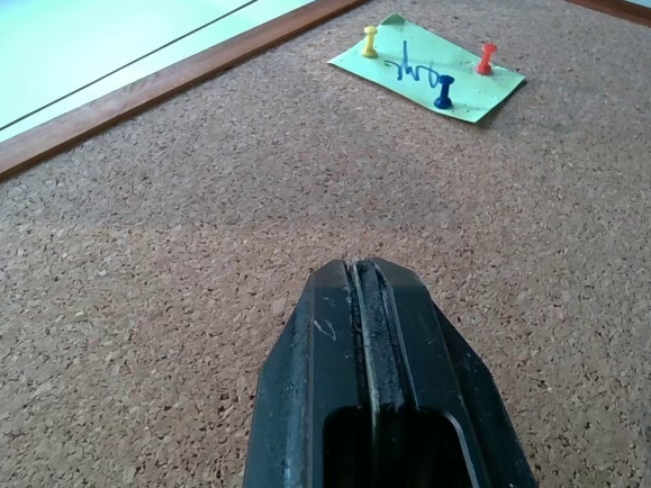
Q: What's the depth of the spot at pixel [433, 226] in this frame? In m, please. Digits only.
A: 0.149
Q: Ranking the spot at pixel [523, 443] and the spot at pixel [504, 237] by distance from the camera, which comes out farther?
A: spot at pixel [504, 237]
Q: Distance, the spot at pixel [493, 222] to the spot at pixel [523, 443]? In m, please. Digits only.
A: 0.072
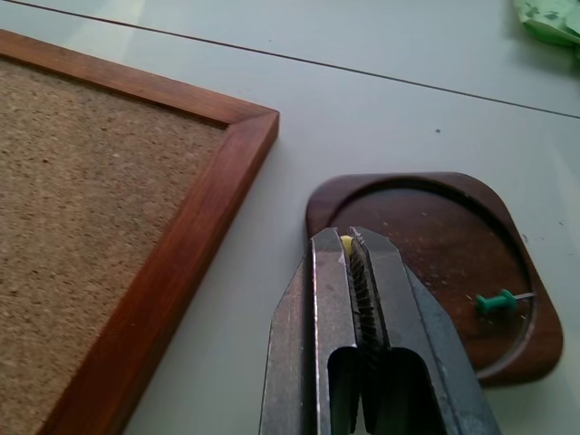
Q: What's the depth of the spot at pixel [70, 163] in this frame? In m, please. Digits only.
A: 0.152
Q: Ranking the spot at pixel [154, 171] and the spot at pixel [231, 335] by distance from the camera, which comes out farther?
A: spot at pixel [154, 171]
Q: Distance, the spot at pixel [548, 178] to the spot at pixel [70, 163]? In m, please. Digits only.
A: 0.220
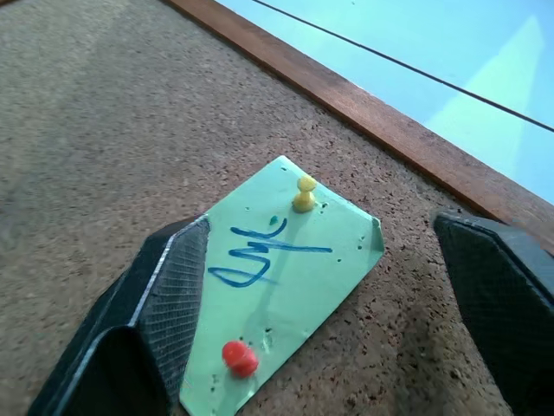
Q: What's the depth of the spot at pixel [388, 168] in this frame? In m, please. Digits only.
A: 0.126
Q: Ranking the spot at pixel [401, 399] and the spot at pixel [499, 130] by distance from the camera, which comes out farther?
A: spot at pixel [499, 130]
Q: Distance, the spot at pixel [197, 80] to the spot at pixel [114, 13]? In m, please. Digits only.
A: 0.087
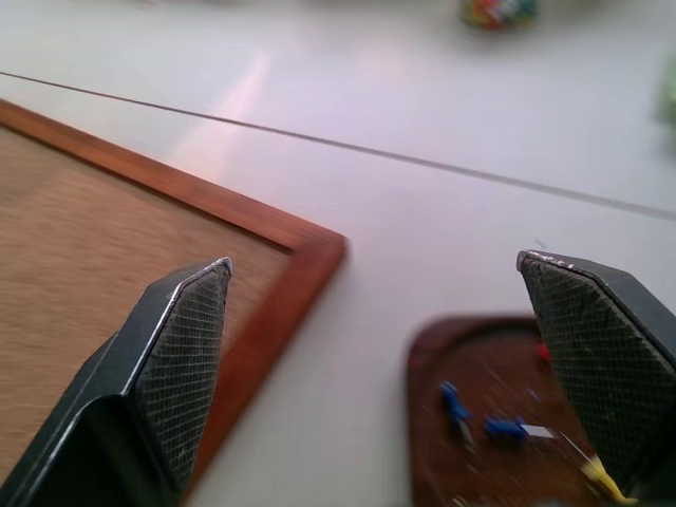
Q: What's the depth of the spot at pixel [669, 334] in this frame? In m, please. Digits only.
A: 0.061
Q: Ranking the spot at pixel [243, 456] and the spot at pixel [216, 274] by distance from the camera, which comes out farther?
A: spot at pixel [243, 456]
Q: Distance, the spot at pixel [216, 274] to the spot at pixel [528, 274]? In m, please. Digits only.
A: 0.072
